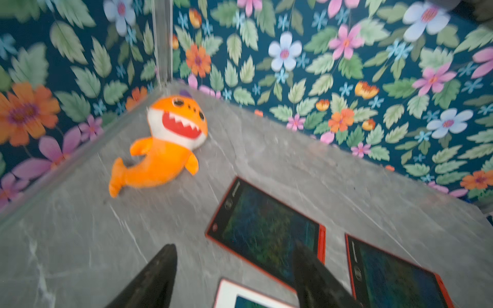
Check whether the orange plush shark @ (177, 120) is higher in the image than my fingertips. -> yes
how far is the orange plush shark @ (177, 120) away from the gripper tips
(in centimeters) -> 29.1 centimeters
